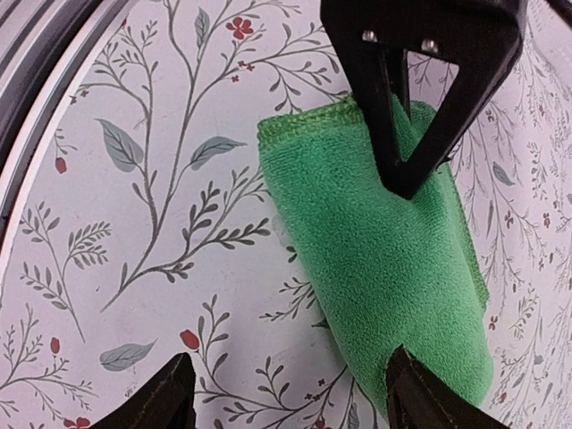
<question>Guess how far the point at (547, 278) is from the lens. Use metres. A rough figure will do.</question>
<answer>0.22 m</answer>
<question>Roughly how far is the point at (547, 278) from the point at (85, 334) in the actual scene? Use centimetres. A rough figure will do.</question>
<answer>37 cm</answer>
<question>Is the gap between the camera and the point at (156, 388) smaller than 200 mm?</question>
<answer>yes</answer>
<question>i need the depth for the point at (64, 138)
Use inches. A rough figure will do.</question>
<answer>5 in</answer>
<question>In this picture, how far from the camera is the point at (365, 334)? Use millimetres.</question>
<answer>113 mm</answer>
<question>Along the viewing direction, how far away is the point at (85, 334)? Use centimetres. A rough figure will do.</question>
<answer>11 cm</answer>
